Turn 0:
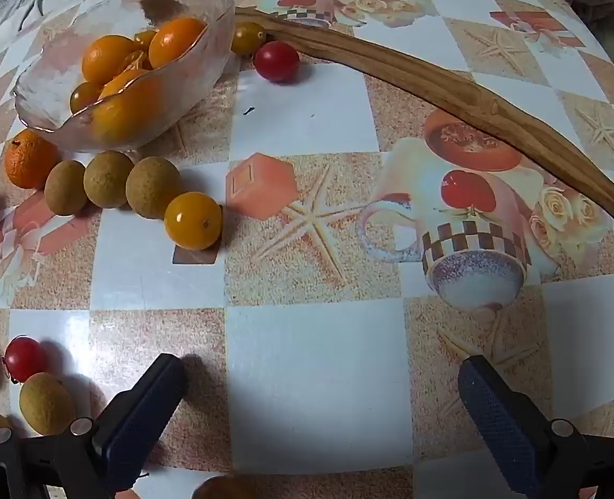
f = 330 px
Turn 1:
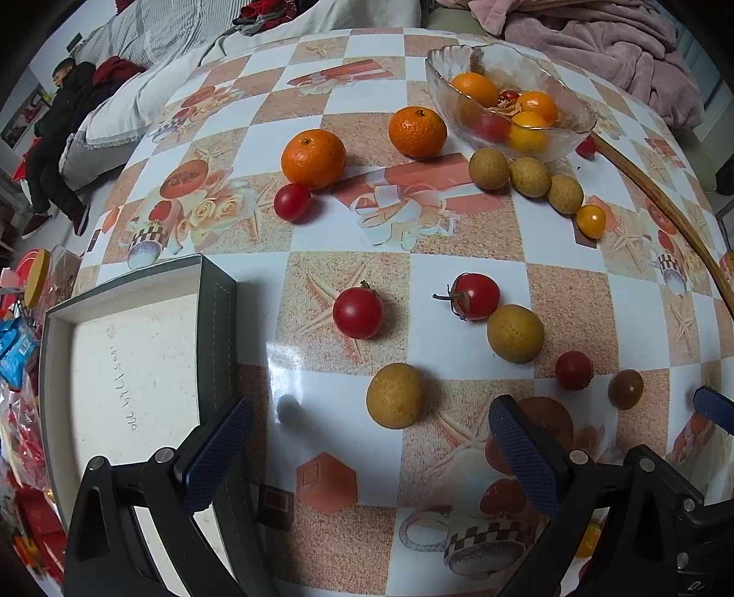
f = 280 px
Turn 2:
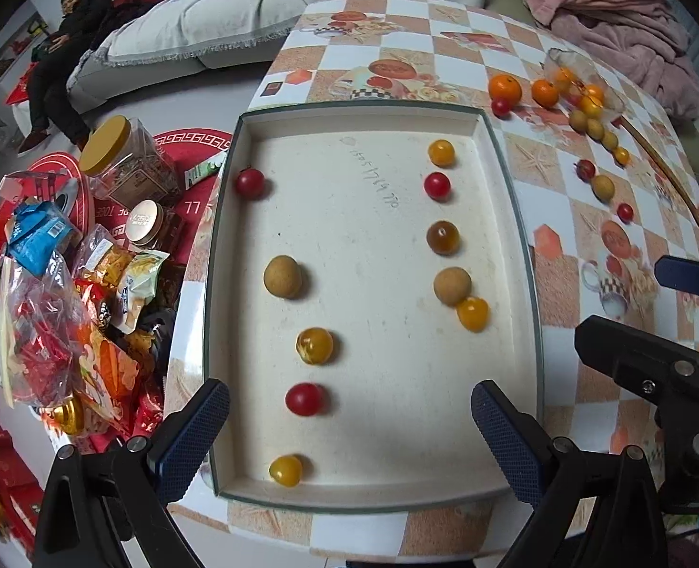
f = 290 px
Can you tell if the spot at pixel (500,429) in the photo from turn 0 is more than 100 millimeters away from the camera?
Nope
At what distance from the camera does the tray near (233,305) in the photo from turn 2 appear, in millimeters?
Approximately 195 millimeters.
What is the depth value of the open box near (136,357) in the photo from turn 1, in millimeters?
Maybe 135 millimeters.
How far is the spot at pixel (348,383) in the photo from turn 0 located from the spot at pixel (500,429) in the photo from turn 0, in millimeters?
My estimate is 54 millimeters.
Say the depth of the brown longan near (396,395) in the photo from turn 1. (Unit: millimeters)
About 103 millimeters.
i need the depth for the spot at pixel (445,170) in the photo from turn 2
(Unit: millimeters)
Its depth is about 219 millimeters.
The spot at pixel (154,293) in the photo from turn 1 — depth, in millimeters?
Depth: 138 millimeters.
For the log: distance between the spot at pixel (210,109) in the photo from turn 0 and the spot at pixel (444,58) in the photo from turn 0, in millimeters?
Roughly 136 millimeters in a straight line.
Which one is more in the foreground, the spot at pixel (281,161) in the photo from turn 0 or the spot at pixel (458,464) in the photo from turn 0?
The spot at pixel (458,464) in the photo from turn 0 sits closer.
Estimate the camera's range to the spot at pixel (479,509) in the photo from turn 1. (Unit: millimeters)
The camera is 106 millimeters from the spot at pixel (479,509) in the photo from turn 1.
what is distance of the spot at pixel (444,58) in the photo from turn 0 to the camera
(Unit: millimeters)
The depth is 157 millimeters.
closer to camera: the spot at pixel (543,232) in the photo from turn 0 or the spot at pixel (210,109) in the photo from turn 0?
Should be the spot at pixel (543,232) in the photo from turn 0.
